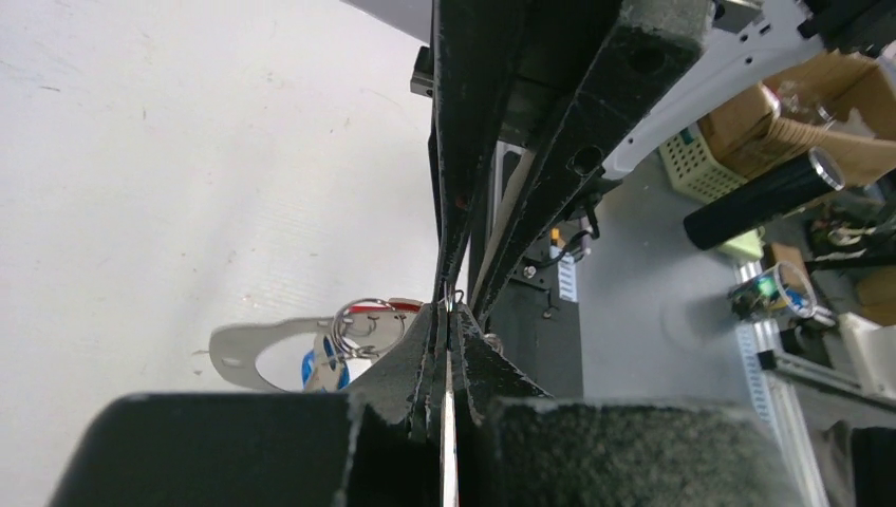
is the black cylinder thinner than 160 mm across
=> Yes.
